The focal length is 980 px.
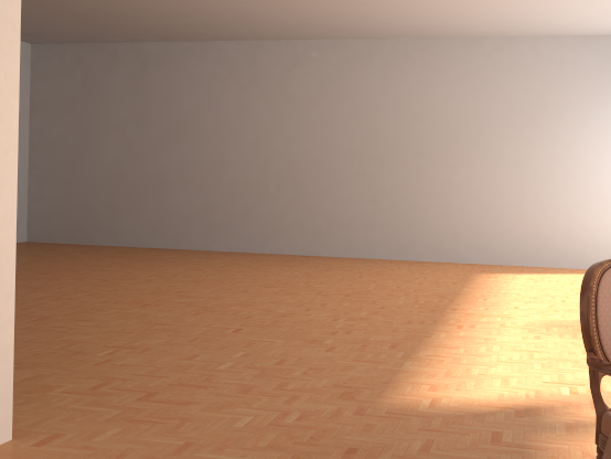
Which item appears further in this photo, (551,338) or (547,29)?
(547,29)

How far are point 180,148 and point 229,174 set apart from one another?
3.71ft

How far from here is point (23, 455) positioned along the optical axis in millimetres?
4011

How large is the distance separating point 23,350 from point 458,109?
485 inches

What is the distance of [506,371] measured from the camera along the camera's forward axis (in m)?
6.58

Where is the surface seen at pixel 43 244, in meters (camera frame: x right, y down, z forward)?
(-5.14, 0.29, 18.90)

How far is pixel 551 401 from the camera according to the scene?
566cm

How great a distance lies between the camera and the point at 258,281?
12.5 m

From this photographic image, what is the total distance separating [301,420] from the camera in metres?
4.88

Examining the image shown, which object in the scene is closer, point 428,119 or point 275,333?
point 275,333

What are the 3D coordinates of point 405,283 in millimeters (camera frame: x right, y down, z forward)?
(1317, 712, 13118)

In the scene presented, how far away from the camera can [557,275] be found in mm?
15562

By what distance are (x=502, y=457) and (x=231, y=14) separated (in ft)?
40.9

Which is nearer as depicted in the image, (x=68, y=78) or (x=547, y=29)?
(x=547, y=29)

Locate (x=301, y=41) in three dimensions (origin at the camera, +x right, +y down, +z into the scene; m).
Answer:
(-0.08, -3.49, 18.20)

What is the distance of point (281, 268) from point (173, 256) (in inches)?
105

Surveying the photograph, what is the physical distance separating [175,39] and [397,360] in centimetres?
1281

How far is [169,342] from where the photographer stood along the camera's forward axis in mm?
7197

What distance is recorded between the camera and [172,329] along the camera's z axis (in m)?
7.89

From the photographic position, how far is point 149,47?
61.9 ft

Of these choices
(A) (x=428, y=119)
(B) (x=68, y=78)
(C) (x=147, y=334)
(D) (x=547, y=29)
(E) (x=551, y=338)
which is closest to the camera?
(C) (x=147, y=334)

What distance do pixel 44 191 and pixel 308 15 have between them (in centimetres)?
698

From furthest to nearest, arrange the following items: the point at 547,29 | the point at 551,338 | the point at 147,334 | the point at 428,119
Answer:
the point at 428,119
the point at 547,29
the point at 551,338
the point at 147,334
